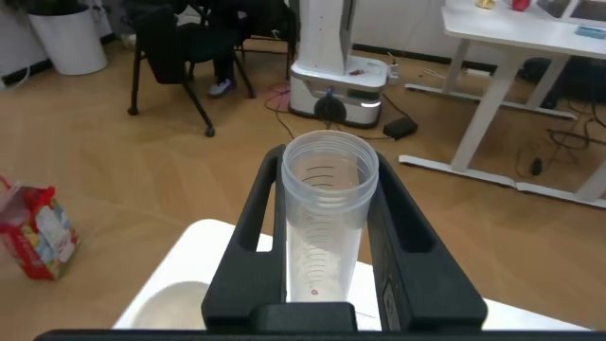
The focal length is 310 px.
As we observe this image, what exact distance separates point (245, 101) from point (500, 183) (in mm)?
1584

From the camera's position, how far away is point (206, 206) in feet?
4.483

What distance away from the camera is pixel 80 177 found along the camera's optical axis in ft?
4.789

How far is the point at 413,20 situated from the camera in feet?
9.022

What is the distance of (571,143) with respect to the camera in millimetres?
1914

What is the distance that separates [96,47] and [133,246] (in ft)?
6.054

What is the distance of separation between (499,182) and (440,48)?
1758 millimetres

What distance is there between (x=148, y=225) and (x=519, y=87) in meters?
2.898

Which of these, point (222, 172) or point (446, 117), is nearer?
point (222, 172)

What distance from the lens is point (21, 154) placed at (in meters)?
1.567

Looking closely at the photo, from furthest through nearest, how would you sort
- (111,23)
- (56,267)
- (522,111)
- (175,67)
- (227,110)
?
(111,23)
(522,111)
(227,110)
(175,67)
(56,267)

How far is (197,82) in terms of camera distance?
7.347ft

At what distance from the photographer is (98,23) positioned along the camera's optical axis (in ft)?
8.525

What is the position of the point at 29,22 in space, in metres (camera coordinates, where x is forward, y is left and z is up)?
(2.127, 1.881, 1.034)

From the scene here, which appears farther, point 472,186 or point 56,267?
point 472,186

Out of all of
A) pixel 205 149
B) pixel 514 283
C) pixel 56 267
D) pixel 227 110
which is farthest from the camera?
pixel 227 110

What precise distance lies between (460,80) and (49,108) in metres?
3.019

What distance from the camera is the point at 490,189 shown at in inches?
61.16

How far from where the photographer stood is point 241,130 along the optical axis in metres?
1.824

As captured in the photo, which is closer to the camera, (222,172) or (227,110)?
(222,172)

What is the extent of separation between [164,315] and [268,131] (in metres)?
1.576

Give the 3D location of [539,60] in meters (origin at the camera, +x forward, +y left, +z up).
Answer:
(2.580, -2.056, 0.933)

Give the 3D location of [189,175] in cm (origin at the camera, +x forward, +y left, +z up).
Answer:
(151.0, 53.4, -3.0)
